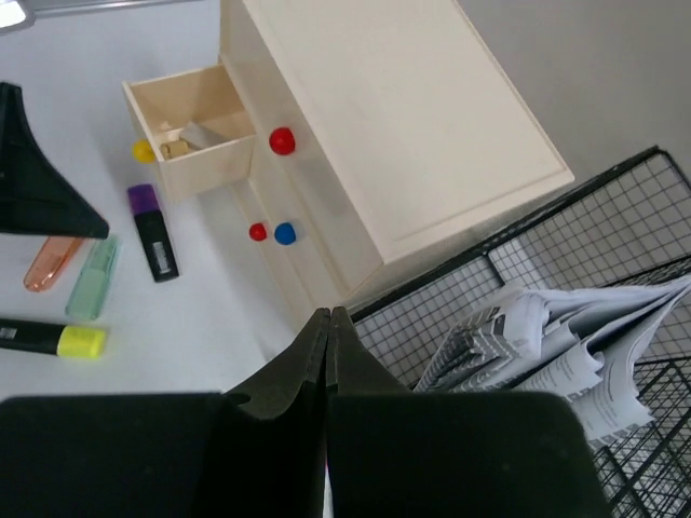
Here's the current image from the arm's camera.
> As a shutter curtain closes across the frame starting from the right, which is hidden last, the purple-capped black highlighter at <149, 221> or the blue knob?
the purple-capped black highlighter
> If you scanned the image starting at its right edge, which would you reach last, the orange highlighter at <58, 248> or the blue knob?
the orange highlighter
> Sliding a ruler held flat across the picture from its bottom edge upward, which of the orange highlighter at <58, 248> or the yellow cap at <80, 342> does the ruler reach first?
the yellow cap
> Scanning this photo from bottom to top, which of the blue knob or the yellow cap at <80, 342> do you reach last?
the blue knob
